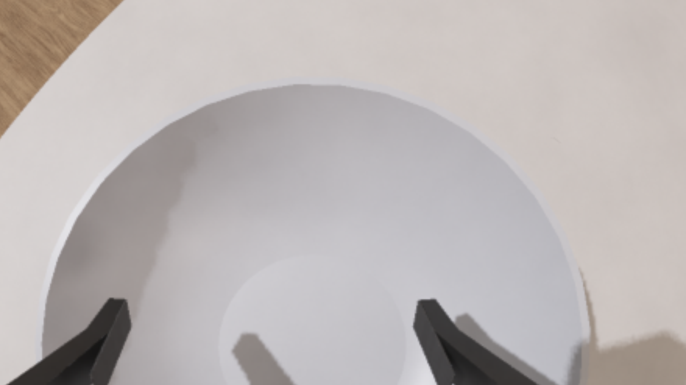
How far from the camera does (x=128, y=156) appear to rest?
0.14 meters

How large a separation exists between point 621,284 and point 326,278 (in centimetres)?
14.0

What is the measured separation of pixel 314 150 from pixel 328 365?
0.09 meters

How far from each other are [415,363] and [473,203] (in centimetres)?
6.8

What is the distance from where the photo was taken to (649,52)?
8.75 inches

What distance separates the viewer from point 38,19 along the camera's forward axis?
3.831ft

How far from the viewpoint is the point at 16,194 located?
195 millimetres

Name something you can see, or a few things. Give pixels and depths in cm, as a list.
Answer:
- bowl [309, 271]: 18.5 cm

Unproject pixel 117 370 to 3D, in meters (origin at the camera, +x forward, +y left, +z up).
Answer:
(0.148, 0.083, -0.069)

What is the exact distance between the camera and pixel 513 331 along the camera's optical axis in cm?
15.3

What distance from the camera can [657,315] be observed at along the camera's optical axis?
18.3 centimetres

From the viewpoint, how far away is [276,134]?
165 millimetres

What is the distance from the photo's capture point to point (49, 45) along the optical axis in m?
1.14

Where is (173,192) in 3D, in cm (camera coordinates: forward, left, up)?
(16.3, 6.3, 0.0)
